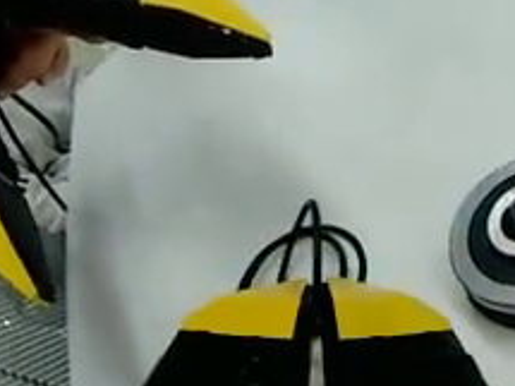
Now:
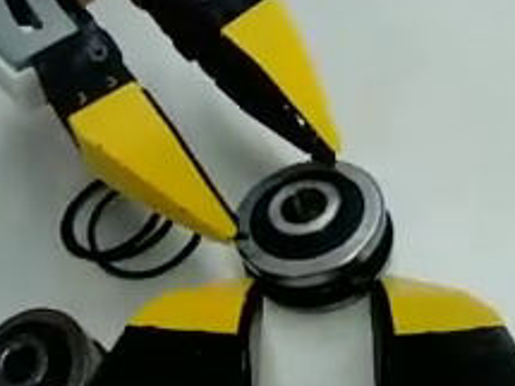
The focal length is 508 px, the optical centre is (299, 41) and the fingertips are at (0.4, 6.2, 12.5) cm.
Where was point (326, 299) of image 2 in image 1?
out of view
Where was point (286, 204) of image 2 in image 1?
[505, 219]
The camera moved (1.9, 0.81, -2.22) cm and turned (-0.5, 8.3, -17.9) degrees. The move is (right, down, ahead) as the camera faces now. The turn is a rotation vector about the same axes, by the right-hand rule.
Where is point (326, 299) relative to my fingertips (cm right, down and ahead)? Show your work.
In image 1: out of view, so can't triangulate
Depth by eye: about 11.9 cm
Right of the camera: about 0.7 cm
Down from the camera: about 6.7 cm
From the fingertips = (right, down, depth) - fingertips = (0.7, 6.7, 11.9) - (0.4, 6.2, 12.5) = (0.3, 0.5, -0.6) cm
Between the fingers? yes
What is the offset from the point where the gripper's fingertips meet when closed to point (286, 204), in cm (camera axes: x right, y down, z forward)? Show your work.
In image 1: (505, 219)
Lens distortion: too large to triangulate
Depth by eye: about 13.2 cm
Right of the camera: about -0.4 cm
Down from the camera: about 4.4 cm
From the fingertips = (right, down, depth) - fingertips = (-0.4, 4.4, 13.2) - (0.4, 6.2, 12.5) = (-0.8, -1.8, 0.7) cm
Between the fingers? maybe
